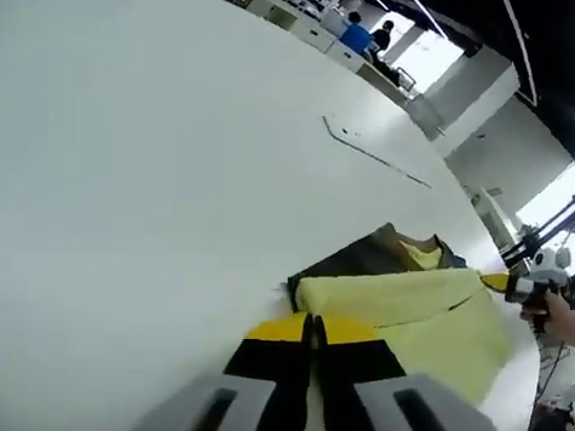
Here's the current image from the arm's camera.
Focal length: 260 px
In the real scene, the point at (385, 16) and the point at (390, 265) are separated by 7.878 m, point to point.
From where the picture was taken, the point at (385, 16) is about 5.125 m away.
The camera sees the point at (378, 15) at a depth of 5.092 m.
